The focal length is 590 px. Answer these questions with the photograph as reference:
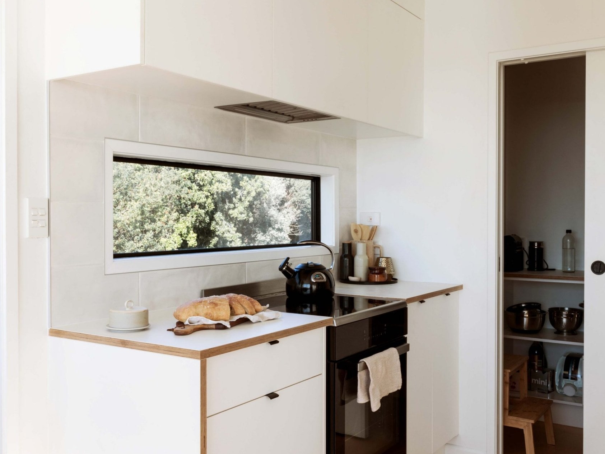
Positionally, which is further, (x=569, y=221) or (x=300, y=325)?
(x=569, y=221)

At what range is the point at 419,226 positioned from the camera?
3248 mm

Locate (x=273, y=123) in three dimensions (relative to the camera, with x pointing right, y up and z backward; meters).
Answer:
(-0.13, 0.48, -2.73)

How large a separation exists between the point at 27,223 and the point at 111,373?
0.51m

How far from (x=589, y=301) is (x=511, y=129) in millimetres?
1831

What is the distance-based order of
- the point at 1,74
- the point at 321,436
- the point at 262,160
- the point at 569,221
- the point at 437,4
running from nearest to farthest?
the point at 1,74 → the point at 321,436 → the point at 262,160 → the point at 437,4 → the point at 569,221

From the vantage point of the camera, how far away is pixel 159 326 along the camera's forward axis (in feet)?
6.11

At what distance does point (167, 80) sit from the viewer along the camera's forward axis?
1.82 meters

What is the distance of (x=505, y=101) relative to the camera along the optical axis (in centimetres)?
434

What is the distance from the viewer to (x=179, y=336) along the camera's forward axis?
66.9 inches

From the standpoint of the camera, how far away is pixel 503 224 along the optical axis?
10.3 ft

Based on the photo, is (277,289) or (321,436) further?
(277,289)

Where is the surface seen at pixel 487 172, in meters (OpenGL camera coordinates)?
(0.94, 0.28, -3.05)

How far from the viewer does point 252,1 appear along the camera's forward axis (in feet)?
6.51

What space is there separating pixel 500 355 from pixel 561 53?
60.3 inches

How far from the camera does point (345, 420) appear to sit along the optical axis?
7.03 ft

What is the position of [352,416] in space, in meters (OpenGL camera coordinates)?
(0.18, -0.69, -2.19)

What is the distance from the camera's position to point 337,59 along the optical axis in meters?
2.47

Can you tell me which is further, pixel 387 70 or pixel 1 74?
pixel 387 70

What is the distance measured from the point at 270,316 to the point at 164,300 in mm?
446

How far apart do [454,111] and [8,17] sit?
2.19m

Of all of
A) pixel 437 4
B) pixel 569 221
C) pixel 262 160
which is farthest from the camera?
pixel 569 221

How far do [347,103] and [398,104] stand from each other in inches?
20.8
